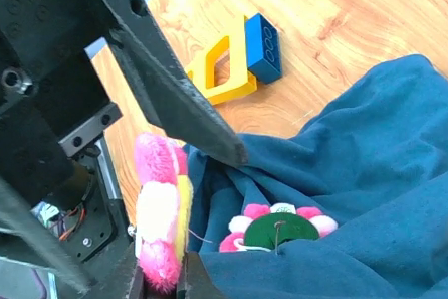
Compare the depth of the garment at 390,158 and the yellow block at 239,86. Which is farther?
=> The yellow block
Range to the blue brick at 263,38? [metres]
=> 0.419 m
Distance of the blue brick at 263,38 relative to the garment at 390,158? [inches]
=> 8.0 in
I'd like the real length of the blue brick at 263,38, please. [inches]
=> 2.8 in
